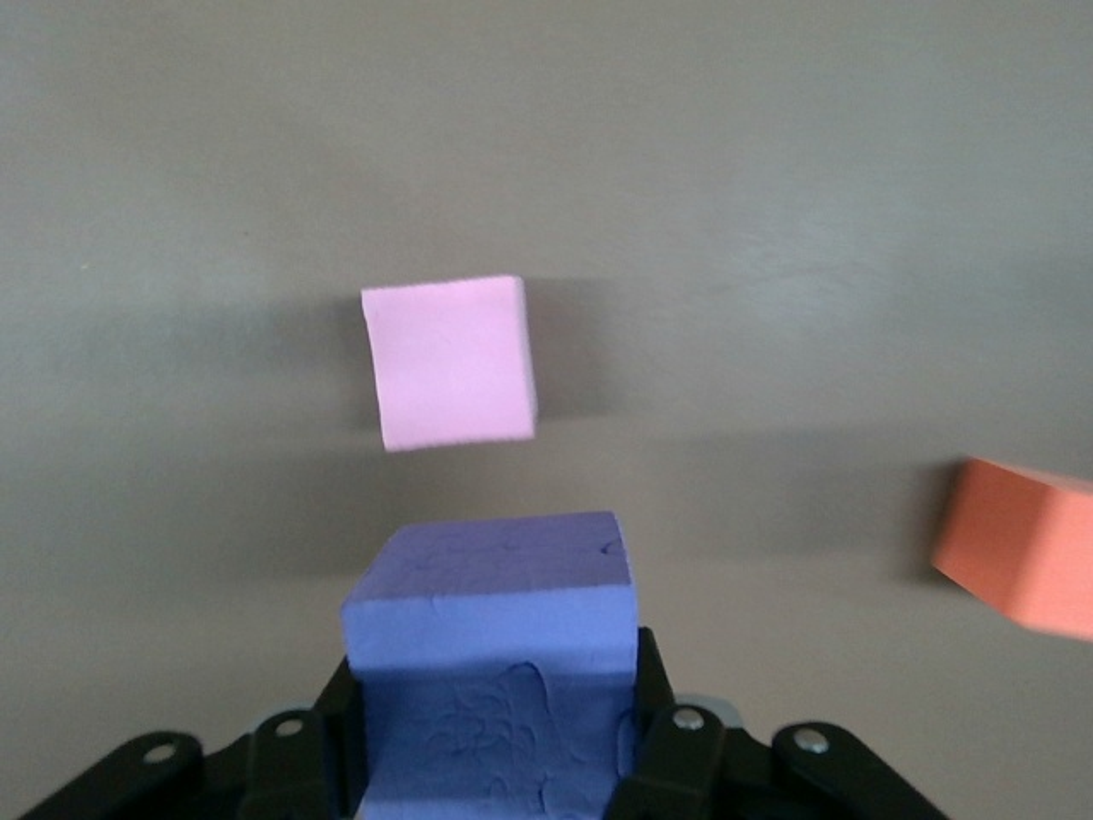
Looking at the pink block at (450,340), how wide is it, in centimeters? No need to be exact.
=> 6 centimeters
